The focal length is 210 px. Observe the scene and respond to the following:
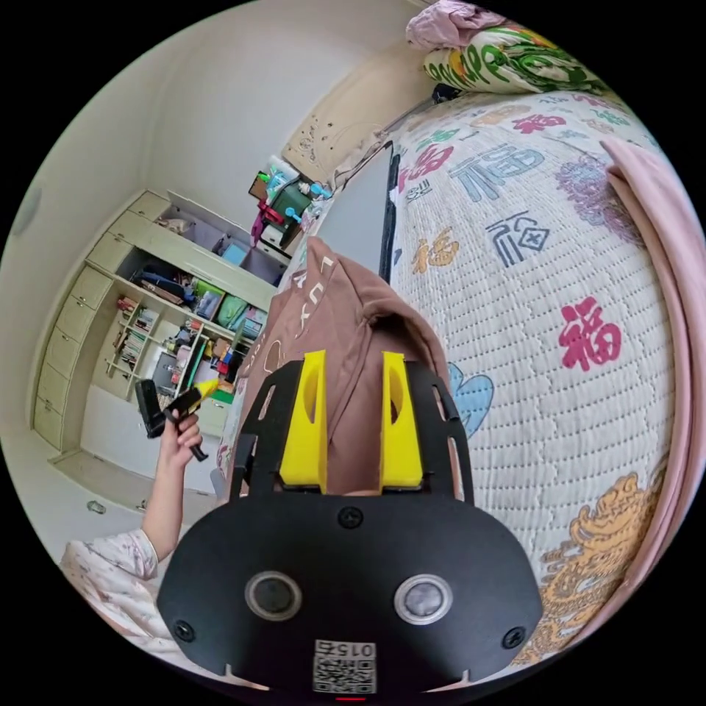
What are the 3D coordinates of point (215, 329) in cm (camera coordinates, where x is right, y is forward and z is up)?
(-171.0, 222.8, 37.4)

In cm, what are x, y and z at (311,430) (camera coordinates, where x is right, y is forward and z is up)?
(-1.6, 7.5, -2.7)

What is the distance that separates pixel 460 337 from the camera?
0.164 m

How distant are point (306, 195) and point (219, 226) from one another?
1.586 metres

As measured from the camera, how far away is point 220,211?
197.3 cm

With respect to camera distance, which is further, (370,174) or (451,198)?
(370,174)

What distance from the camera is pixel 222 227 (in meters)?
2.208

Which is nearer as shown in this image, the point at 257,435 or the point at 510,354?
the point at 257,435

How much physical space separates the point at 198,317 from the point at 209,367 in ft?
2.253

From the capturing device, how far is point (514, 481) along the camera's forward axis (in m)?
0.093

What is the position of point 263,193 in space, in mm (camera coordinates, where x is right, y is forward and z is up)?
(-1011, 1756, 1861)

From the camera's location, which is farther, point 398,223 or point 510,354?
point 398,223

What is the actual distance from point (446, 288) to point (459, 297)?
2.1cm

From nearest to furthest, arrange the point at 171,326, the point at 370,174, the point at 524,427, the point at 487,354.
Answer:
the point at 524,427, the point at 487,354, the point at 370,174, the point at 171,326

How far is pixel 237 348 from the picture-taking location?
91.44 inches

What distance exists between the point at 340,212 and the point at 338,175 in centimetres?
98.4

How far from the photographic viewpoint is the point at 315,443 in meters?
0.070

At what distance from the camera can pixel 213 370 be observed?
240.3 cm

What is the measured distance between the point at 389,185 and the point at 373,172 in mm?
346

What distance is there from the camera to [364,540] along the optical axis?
0.039 meters

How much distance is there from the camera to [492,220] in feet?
0.547

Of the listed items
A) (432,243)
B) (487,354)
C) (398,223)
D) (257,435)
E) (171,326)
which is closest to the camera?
(257,435)

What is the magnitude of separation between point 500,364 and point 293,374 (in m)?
0.141
